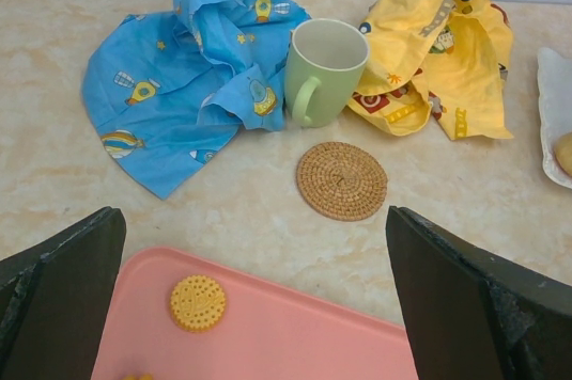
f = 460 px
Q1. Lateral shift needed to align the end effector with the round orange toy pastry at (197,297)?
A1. left: 0.048 m

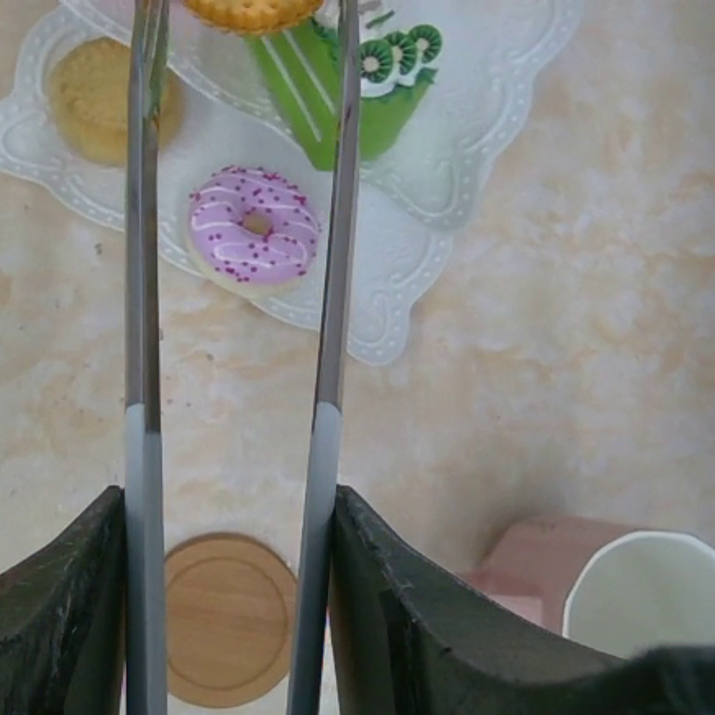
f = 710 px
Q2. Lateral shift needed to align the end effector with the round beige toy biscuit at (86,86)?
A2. left: 0.077 m

